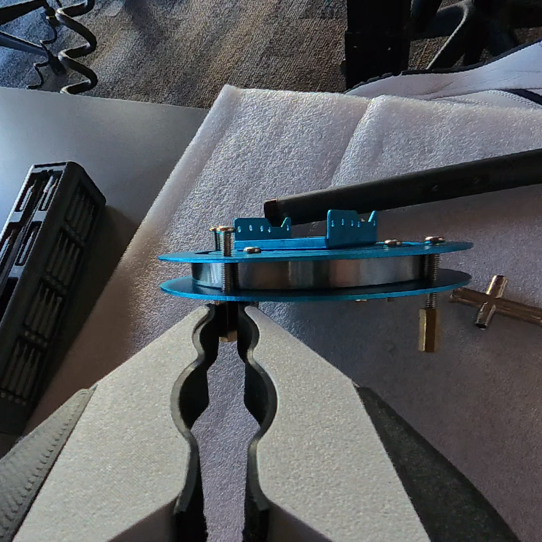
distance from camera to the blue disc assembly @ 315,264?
The estimated depth of the blue disc assembly @ 315,264 from the camera is 13.2 centimetres.
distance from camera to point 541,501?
The estimated depth of point 541,501 from the camera is 16.2 centimetres.
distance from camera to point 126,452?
The estimated depth of point 126,452 from the camera is 7.3 centimetres.
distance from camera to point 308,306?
The estimated depth of point 308,306 from the camera is 22.8 centimetres.
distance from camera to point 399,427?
The estimated depth of point 399,427 from the camera is 8.4 centimetres.
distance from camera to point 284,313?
The estimated depth of point 284,313 from the camera is 22.9 centimetres.
